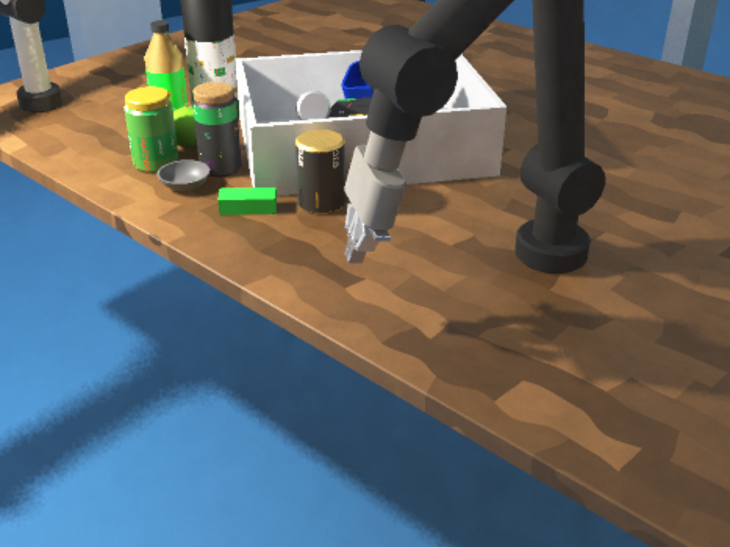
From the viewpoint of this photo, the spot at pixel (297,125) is 1.30 m away.
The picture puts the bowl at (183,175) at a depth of 1.41 m.
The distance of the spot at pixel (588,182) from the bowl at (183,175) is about 0.65 m.
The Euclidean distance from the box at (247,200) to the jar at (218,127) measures 0.15 m.
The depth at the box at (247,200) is 1.30 m.
